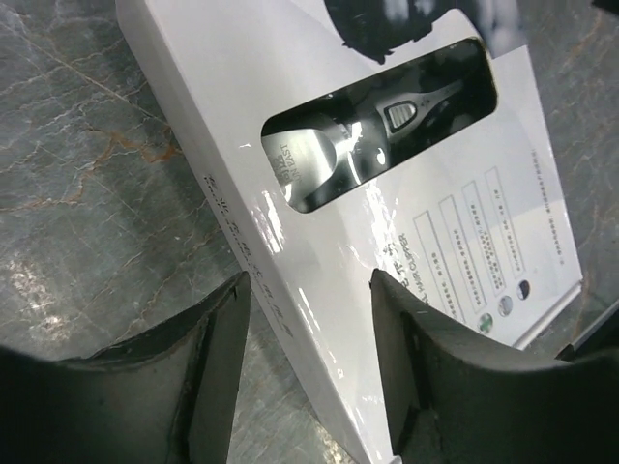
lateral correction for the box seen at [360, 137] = 23 mm right.
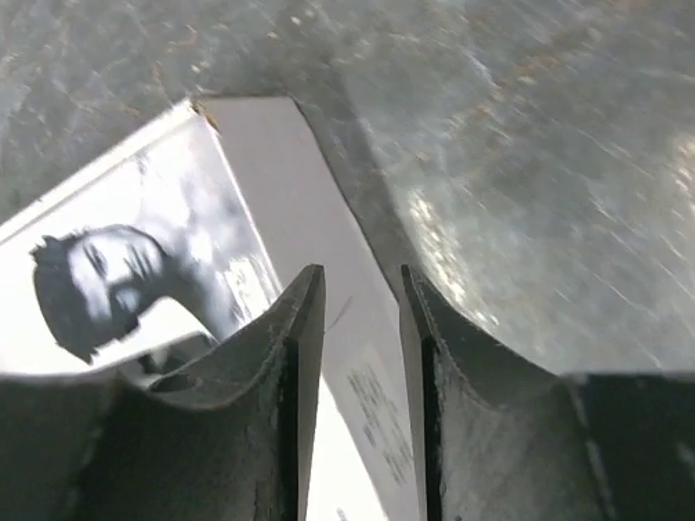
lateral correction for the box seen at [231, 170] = 46 mm left.
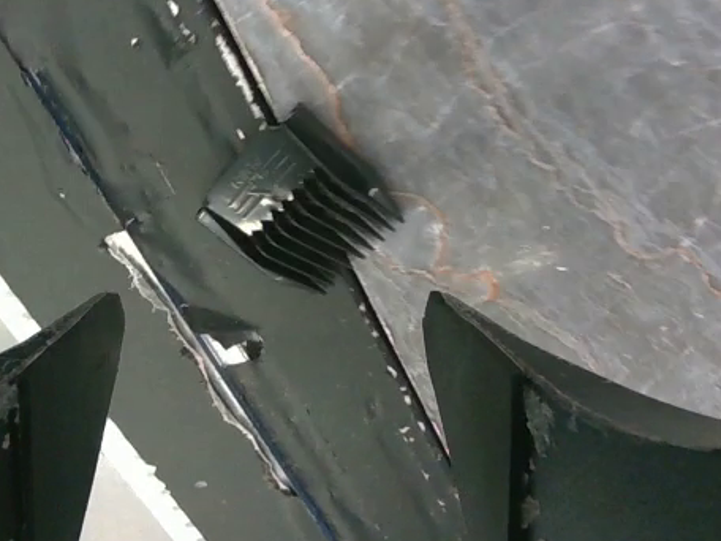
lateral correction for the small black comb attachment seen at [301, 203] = 8 mm right.
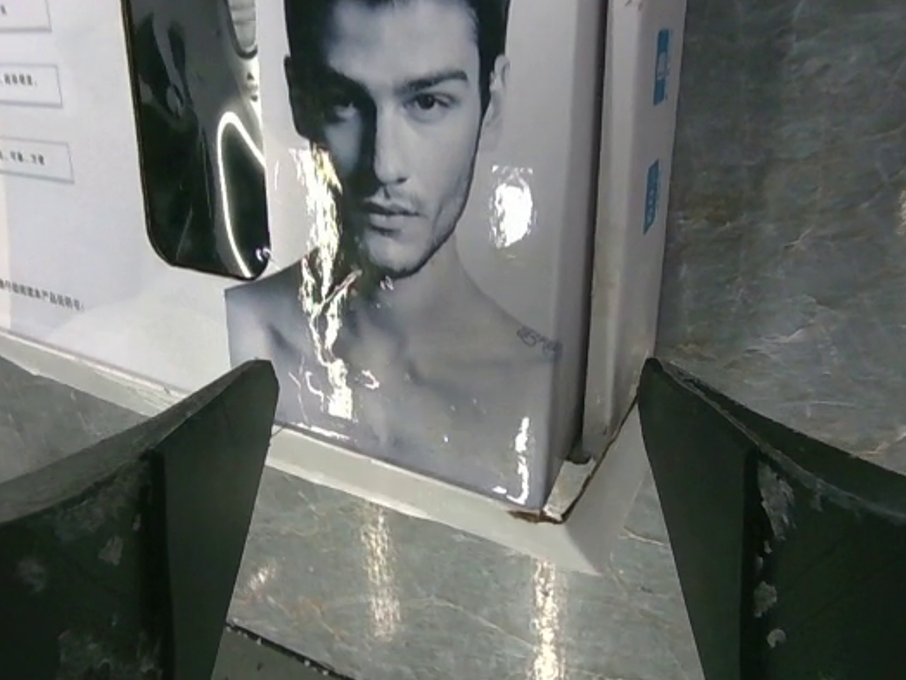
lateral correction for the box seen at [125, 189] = 89 mm left.
